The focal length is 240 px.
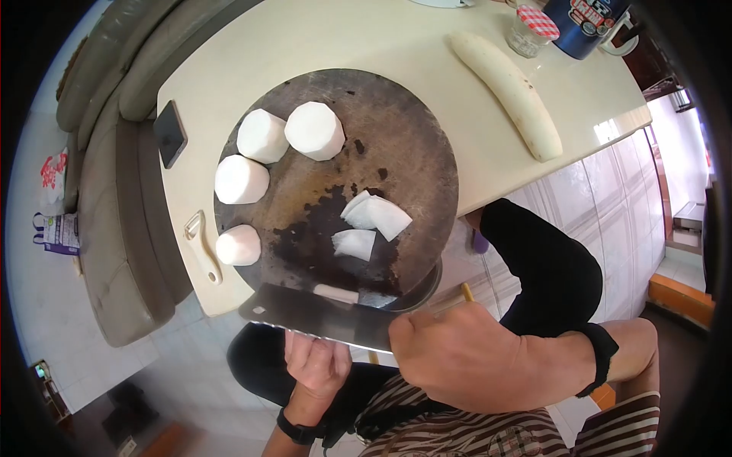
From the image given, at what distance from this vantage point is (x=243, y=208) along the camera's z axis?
10.62 inches

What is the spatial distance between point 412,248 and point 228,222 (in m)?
0.238

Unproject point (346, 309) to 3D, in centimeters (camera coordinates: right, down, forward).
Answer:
(-1.9, 7.0, 23.2)

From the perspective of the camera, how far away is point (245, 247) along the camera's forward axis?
0.817 feet

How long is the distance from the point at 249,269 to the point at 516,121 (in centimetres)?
39.8

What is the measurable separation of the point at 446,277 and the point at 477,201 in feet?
1.740

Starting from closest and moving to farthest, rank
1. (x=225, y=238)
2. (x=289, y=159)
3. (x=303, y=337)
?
(x=303, y=337) < (x=225, y=238) < (x=289, y=159)

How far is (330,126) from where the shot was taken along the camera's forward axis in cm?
20.4

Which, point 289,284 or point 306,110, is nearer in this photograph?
point 306,110

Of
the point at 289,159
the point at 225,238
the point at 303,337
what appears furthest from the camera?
the point at 289,159

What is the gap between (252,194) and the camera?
24.2 centimetres

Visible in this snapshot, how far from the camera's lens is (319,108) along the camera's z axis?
0.204 meters

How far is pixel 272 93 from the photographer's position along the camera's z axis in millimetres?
248

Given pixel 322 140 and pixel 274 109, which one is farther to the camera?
pixel 274 109

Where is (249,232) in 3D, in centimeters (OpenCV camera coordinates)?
(-13.8, -1.0, 25.9)

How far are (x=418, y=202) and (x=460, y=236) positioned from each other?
543mm

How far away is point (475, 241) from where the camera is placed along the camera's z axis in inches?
28.33

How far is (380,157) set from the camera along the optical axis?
0.241 meters

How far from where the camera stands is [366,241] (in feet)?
0.812

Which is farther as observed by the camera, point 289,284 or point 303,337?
point 289,284

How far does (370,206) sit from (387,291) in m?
0.094

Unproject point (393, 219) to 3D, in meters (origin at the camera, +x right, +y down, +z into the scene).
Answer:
(0.030, -0.021, 0.237)

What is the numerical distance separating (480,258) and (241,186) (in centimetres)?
73.9
